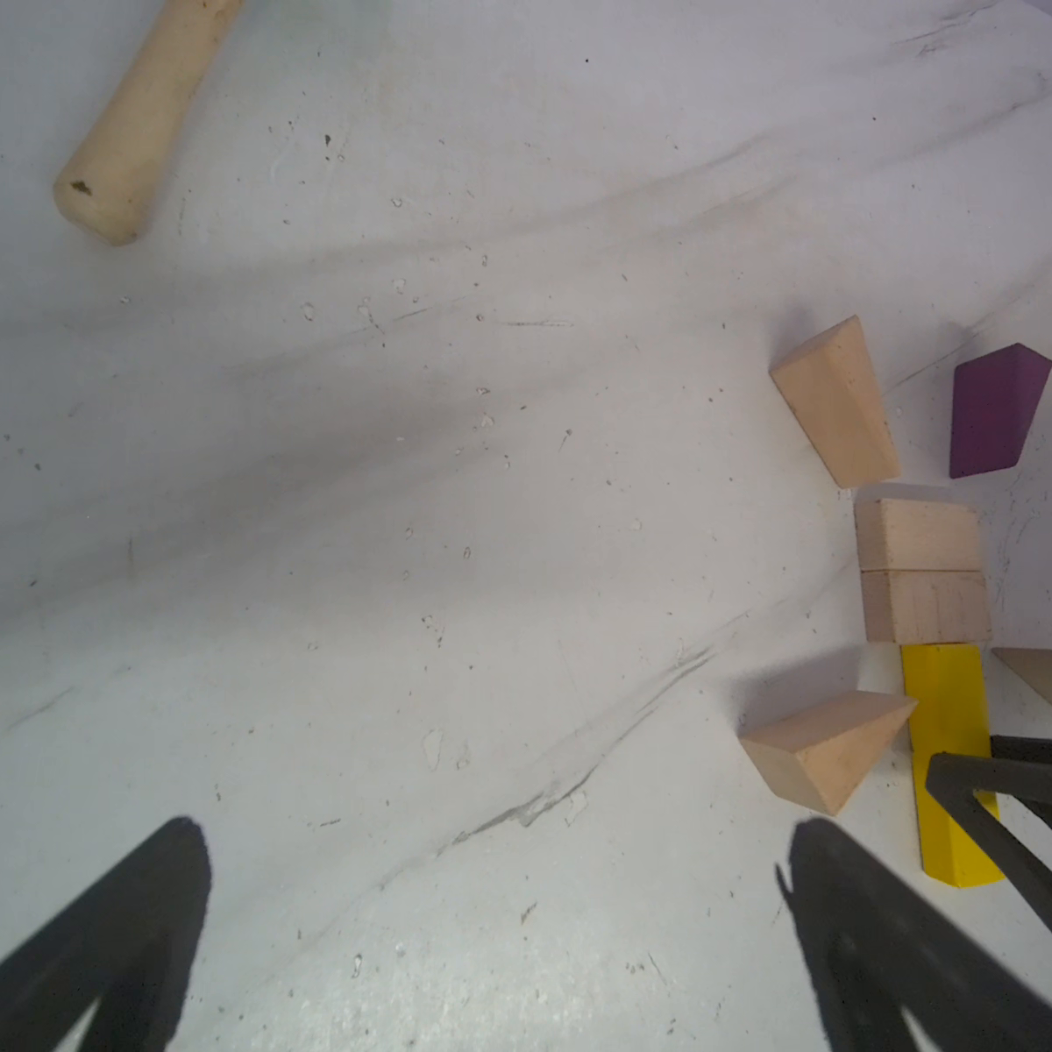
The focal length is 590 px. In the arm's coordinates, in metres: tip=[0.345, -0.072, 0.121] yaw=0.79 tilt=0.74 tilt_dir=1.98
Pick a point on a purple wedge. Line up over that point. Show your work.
Purple wedge: pixel (998, 409)
Spot straight below the gripper: (404, 753)
Error right in the picture ≈ 0.269 m
Error up in the picture ≈ 0.133 m
Picture right, in the arm's axes = (cos(yaw), sin(yaw)) = (cos(0.79), sin(0.79)) = (0.704, 0.710)
Picture up, in the arm's axes = (-sin(yaw), cos(yaw)) = (-0.710, 0.704)
Move = error right × picture right + error up × picture up = 0.269 × (0.704, 0.710) + 0.133 × (-0.710, 0.704) = (0.095, 0.285) m
New position = tip + move = (0.345, -0.072) + (0.095, 0.285) = (0.440, 0.213) m
Distance to move = √(0.095² + 0.285²) = 0.300 m
Lined up before the move (within 0.02 m)? 0.300 ≥ 0.02, so no
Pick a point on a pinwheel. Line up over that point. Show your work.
Pinwheel: pixel (924, 585)
Spot straight below the gripper: (404, 753)
Error right in the picture ≈ 0.221 m
Error up in the picture ≈ 0.056 m
Picture right, in the arm's axes = (cos(yaw), sin(yaw)) = (cos(0.79), sin(0.79)) = (0.704, 0.710)
Picture up, in the arm's axes = (-sin(yaw), cos(yaw)) = (-0.710, 0.704)
Move = error right × picture right + error up × picture up = 0.221 × (0.704, 0.710) + 0.056 × (-0.710, 0.704) = (0.116, 0.196) m
New position = tip + move = (0.345, -0.072) + (0.116, 0.196) = (0.461, 0.124) m
Distance to move = √(0.116² + 0.196²) = 0.228 m
Lined up before the move (within 0.02 m)? 0.228 ≥ 0.02, so no
